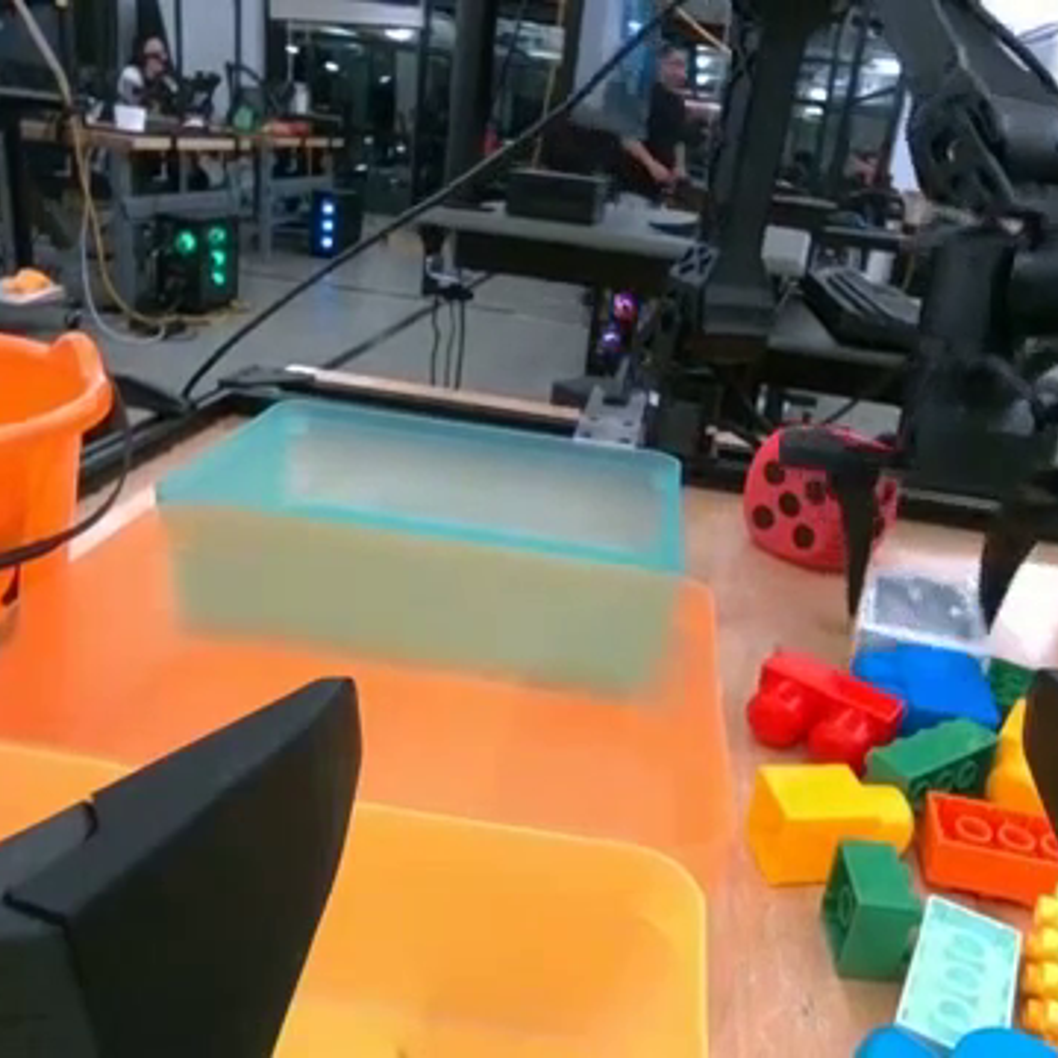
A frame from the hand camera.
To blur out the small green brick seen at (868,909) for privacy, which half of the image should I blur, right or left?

right

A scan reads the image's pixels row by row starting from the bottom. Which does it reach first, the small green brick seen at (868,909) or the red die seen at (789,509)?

the small green brick

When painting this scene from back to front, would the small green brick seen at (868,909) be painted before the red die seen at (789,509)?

no

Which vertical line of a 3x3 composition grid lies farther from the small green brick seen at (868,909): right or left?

left

